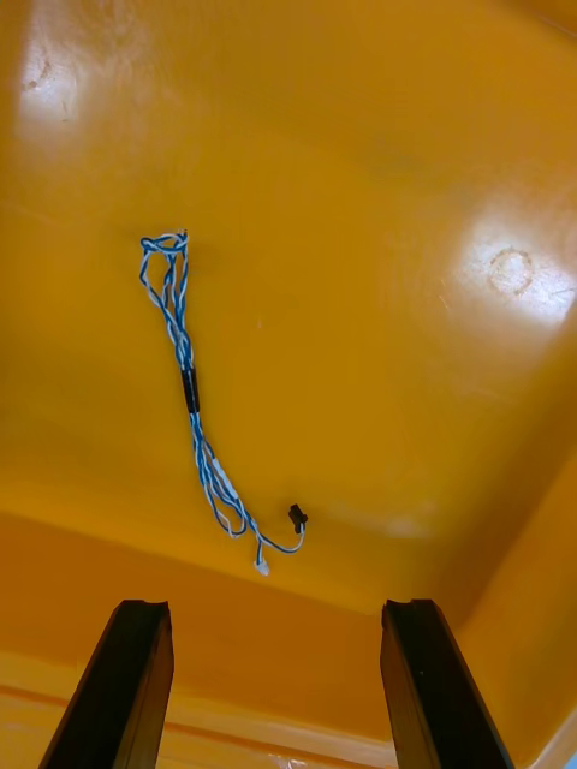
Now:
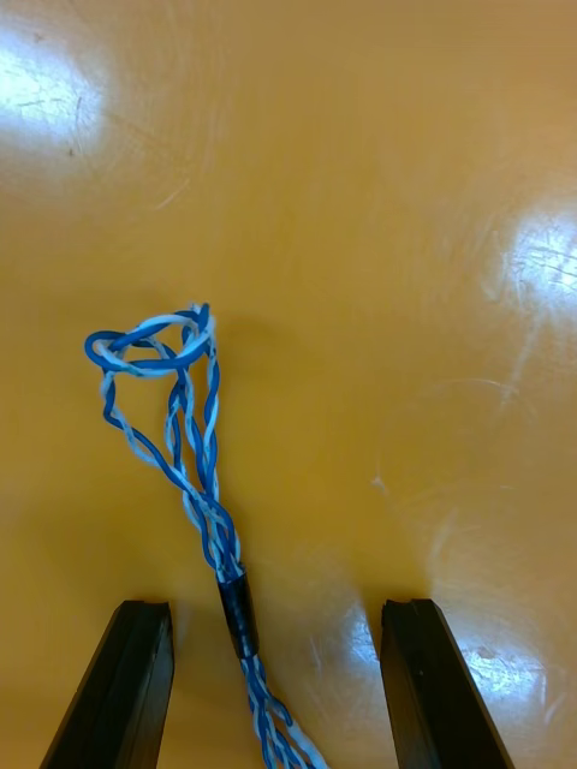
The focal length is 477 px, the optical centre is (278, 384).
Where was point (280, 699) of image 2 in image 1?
[210, 443]
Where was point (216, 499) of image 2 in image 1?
[183, 327]
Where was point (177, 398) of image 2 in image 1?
[168, 277]
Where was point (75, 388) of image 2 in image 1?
[120, 271]
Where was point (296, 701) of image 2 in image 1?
[217, 446]
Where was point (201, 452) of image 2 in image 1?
[177, 305]
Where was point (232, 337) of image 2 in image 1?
[195, 251]
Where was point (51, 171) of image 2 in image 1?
[119, 170]
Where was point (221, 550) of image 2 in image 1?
[184, 354]
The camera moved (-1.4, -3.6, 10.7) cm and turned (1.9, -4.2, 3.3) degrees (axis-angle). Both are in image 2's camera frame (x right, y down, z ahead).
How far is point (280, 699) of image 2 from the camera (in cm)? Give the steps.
In image 1: (210, 443)
Lens distortion: small
Without the rotation = (210, 443) rotated by (-1.9, 4.2, -3.3) degrees = (249, 461)
Disparity in y = 461 - 699 = -238 px
Pixels from centre = 461 - 384 = 77 px
Depth = (focal length · move down - pixels from centre · move ahead) / disparity = (477 · (-3.6) - 77 · 10.7) / (-238) = (-1717.2 - 823.9) / (-238) = -2541.1 / (-238) = 10.7 cm
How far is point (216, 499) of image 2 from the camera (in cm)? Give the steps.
In image 1: (183, 327)
Lens distortion: small
Without the rotation = (183, 327) rotated by (-1.9, 4.2, -3.3) degrees = (217, 348)
Disparity in y = 348 - 499 = -151 px
Pixels from centre = 348 - 384 = -36 px
Depth = (focal length · move down - pixels from centre · move ahead) / disparity = (477 · (-3.6) - (-36) · 10.7) / (-151) = (-1717.2 - (-385.2)) / (-151) = -1332 / (-151) = 8.8 cm
